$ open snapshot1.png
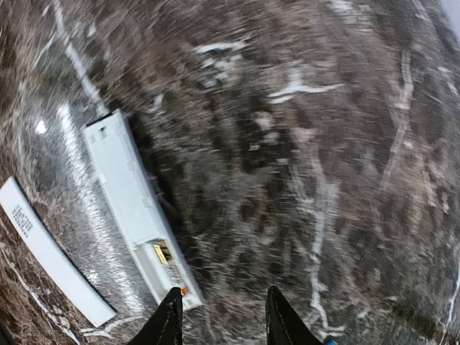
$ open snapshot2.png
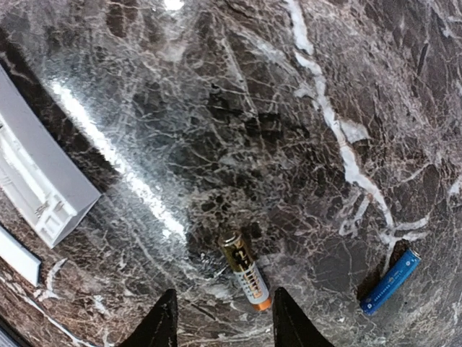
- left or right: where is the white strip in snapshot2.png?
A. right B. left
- B
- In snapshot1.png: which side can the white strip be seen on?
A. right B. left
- B
